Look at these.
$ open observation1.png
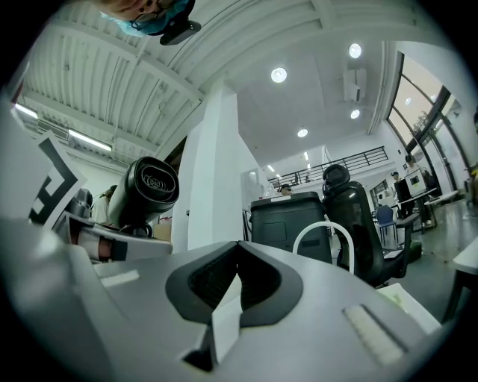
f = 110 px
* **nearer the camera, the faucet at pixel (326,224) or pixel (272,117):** The faucet at pixel (326,224).
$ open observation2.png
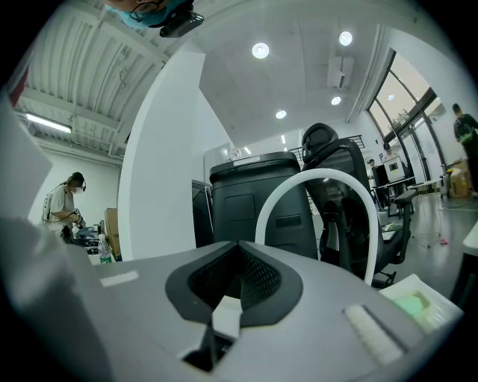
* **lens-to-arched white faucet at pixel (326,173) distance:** 0.15 meters.
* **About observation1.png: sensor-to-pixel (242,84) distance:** 1.11 meters.
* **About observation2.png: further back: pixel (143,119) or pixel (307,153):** Pixel (307,153).
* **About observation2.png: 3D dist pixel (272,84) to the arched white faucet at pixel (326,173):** 5.49 meters.
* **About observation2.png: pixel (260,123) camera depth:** 5.33 meters.
